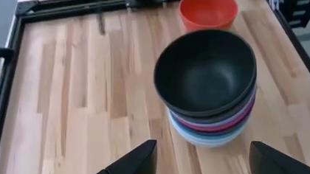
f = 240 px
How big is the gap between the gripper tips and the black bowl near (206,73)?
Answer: 0.301 m
